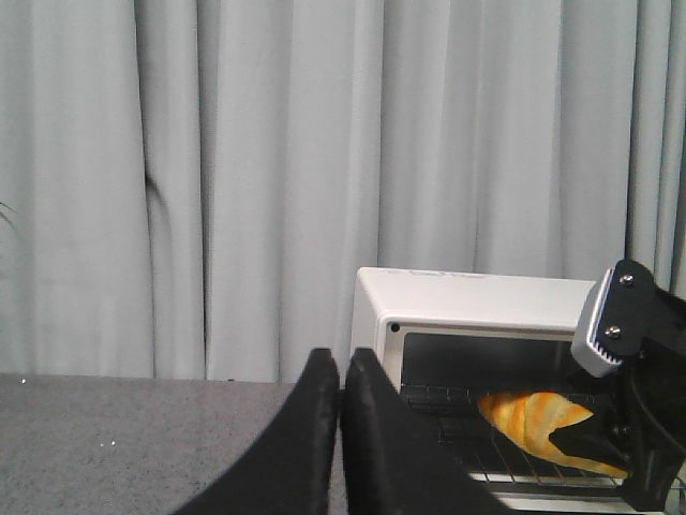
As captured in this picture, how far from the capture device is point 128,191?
0.723 metres

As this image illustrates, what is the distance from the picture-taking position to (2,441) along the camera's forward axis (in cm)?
59.1

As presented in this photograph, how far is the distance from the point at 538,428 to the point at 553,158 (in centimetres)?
41.3

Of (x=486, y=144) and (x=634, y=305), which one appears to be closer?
(x=634, y=305)

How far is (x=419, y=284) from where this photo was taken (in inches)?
23.20

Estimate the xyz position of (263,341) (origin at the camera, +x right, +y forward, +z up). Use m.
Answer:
(-0.118, 0.776, -0.155)

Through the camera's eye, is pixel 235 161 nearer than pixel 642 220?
Yes

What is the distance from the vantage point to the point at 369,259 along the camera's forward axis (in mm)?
765

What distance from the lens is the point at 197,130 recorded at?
2.366ft

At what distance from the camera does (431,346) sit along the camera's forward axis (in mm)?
613

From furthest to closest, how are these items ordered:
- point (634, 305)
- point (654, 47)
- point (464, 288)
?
1. point (654, 47)
2. point (464, 288)
3. point (634, 305)

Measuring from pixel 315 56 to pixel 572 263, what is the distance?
49.1 cm

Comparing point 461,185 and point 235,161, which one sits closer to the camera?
point 235,161

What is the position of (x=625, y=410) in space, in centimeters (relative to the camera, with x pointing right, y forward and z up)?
(17.8, 33.7, -11.0)

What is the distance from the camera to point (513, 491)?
19.46 inches

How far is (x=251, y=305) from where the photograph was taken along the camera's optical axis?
76.5 cm

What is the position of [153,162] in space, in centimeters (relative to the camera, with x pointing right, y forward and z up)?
(-26.2, 73.3, 10.1)

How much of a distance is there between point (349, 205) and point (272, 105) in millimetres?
172

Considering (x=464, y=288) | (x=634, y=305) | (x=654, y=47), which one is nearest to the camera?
(x=634, y=305)

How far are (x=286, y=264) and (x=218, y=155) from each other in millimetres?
183

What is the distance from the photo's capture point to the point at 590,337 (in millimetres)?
308

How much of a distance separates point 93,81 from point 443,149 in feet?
1.573

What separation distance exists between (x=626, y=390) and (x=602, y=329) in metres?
0.060
